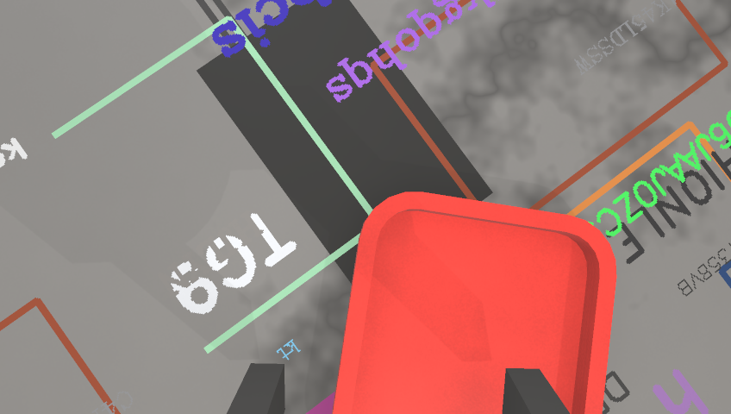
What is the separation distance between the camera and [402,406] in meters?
0.161

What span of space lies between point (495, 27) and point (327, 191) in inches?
3.59

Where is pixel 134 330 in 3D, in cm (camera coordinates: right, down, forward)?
(-8.3, 4.4, 16.2)

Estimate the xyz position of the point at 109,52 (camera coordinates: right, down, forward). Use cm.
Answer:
(-9.5, -5.8, 16.8)

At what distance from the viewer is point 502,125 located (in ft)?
0.568

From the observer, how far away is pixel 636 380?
0.552 feet

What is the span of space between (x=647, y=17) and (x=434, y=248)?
126mm

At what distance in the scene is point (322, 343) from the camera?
0.164 m

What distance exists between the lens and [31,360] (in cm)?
15.9

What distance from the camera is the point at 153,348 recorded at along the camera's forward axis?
6.35 inches

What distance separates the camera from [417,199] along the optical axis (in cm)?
15.8

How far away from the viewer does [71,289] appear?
0.162 metres

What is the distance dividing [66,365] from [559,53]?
0.215 meters

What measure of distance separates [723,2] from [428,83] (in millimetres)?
124
